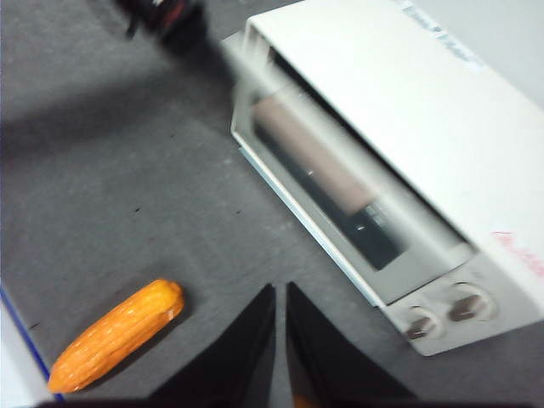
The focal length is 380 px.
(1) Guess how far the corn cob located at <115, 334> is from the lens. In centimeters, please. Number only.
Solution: 35
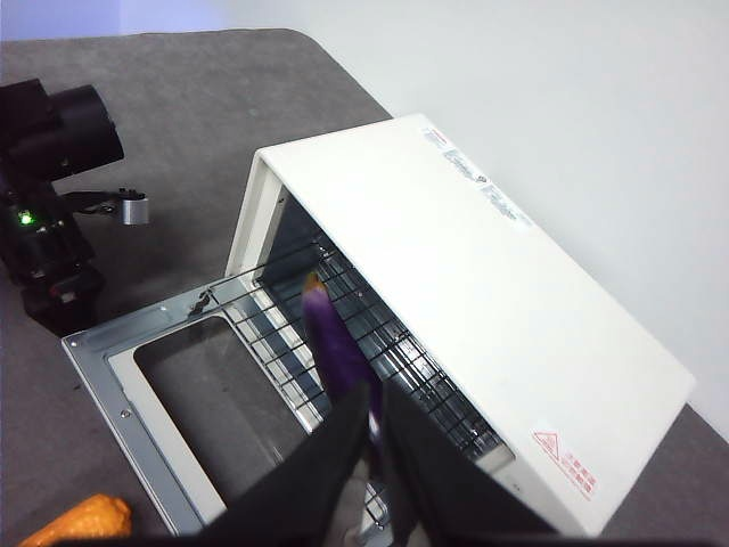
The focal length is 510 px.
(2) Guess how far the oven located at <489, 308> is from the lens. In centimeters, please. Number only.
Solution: 39
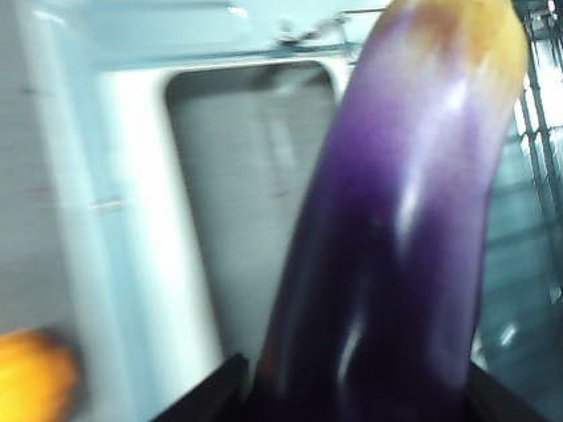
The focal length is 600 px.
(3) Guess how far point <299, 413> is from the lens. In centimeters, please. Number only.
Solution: 9
